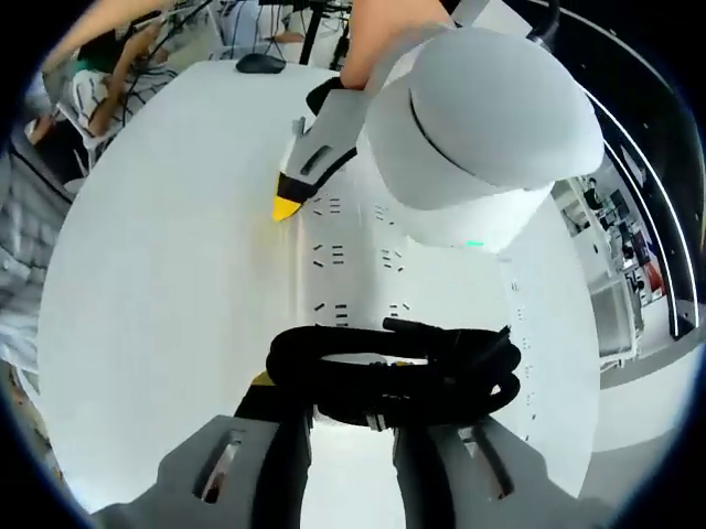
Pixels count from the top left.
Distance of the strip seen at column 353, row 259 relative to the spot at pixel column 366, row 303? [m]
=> Estimated: 0.035 meters.
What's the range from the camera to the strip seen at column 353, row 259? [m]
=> Approximately 0.178 meters.
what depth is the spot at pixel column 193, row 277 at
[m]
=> Depth: 0.162 meters.
